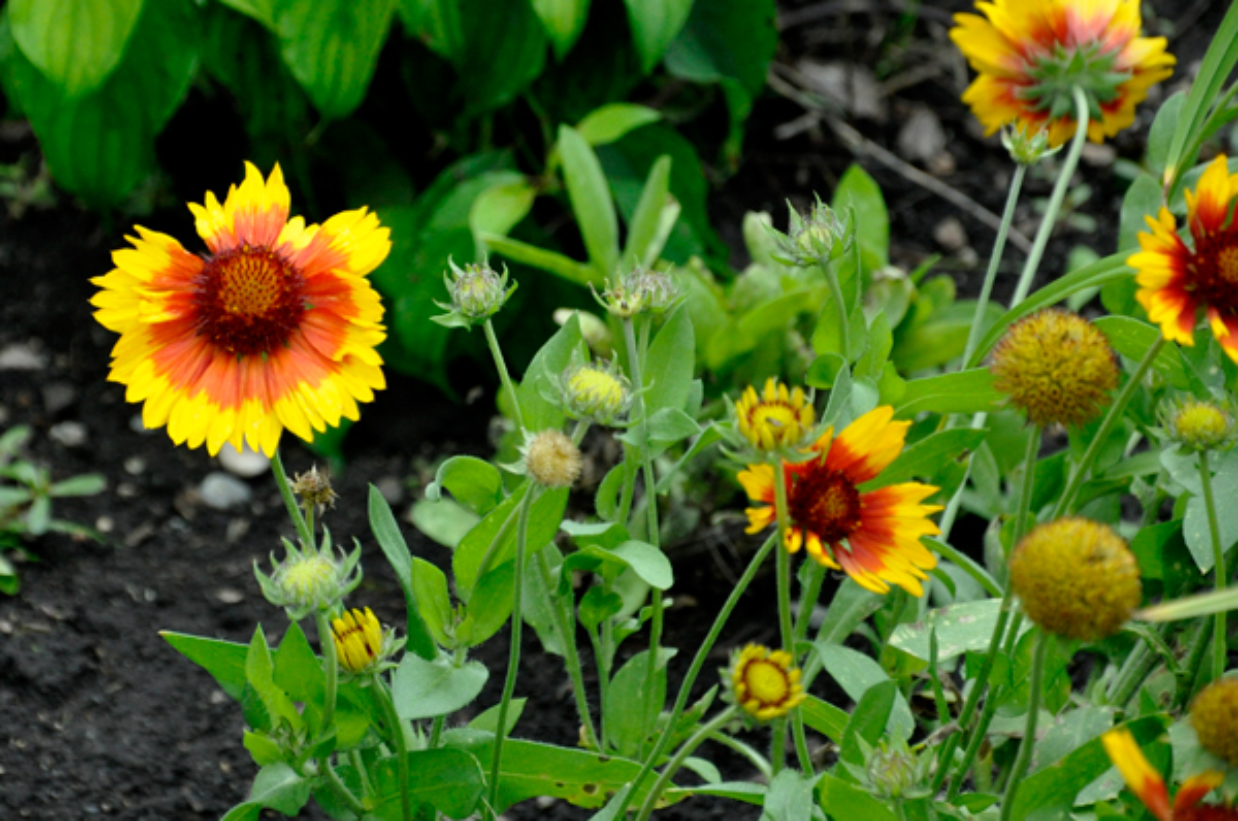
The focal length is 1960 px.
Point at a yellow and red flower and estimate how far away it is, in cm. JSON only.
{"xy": [248, 320], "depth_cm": 51.2}
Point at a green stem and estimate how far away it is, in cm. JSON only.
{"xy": [514, 646], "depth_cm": 49.3}
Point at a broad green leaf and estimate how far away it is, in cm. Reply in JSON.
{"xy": [1055, 296], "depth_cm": 55.7}
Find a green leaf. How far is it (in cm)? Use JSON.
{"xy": [401, 570], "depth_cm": 52.8}
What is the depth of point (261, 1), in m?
0.726
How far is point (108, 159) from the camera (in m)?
0.791
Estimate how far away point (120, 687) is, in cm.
67.4
